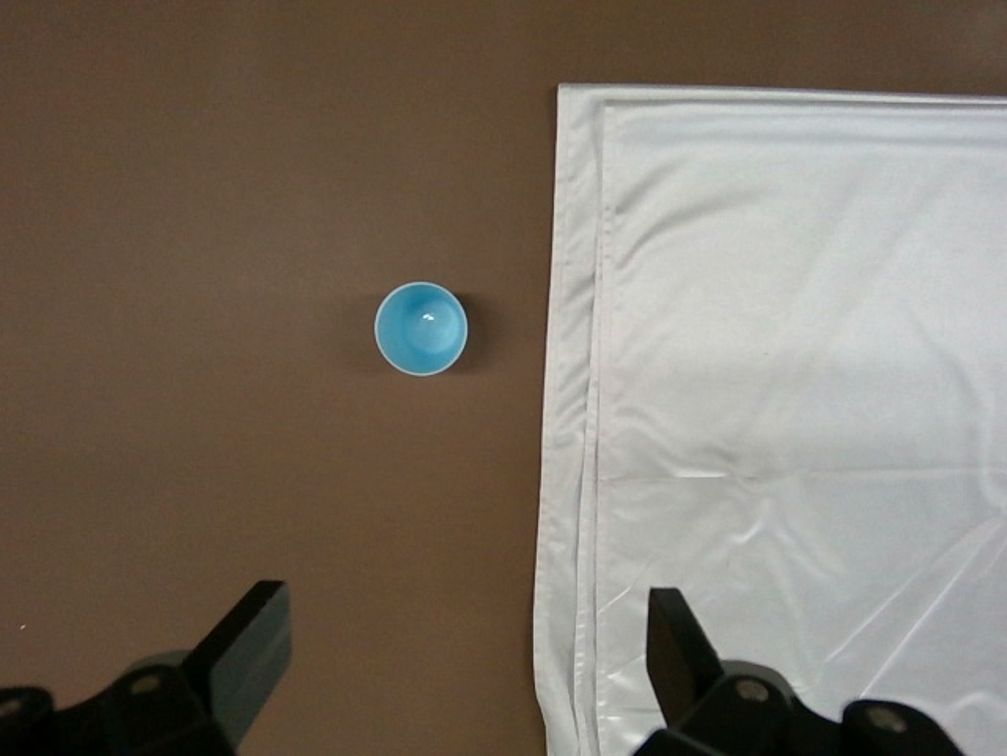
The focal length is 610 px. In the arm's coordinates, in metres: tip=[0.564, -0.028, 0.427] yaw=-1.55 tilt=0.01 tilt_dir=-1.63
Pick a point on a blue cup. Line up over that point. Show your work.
Blue cup: at (420, 331)
Spot straight below the gripper: (496, 409)
Error right in the picture ≈ -0.069 m
Error up in the picture ≈ 0.077 m
Picture right, in the arm's axes = (cos(yaw), sin(yaw)) = (cos(-1.55), sin(-1.55)) = (0.021, -1.000)
Picture up, in the arm's axes = (-sin(yaw), cos(yaw)) = (1.000, 0.021)
Move = error right × picture right + error up × picture up = -0.069 × (0.021, -1.000) + 0.077 × (1.000, 0.021) = (0.076, 0.071) m
Goal = tip + move = (0.564, -0.028) + (0.076, 0.071) = (0.640, 0.043) m
Distance to move = √(0.076² + 0.071²) = 0.104 m
Lined up already (within 0.02 m)? 0.104 ≥ 0.02, so no
